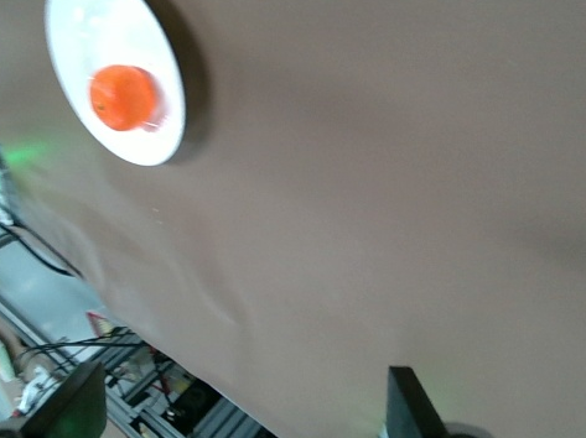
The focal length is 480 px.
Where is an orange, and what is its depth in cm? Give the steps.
Position in the image: (123, 92)
Edges: (91, 97), (157, 97)
Size in pixels = 157 - 91 = 66 px
Real size ≈ 7.1 cm
Depth = focal length × real size / size in pixels = 480 × 7.1 / 66 = 51.6 cm
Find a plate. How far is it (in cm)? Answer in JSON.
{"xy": [100, 24], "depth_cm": 53.6}
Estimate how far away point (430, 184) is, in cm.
39.9
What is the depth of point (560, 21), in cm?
29.3
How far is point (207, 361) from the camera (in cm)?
79.5
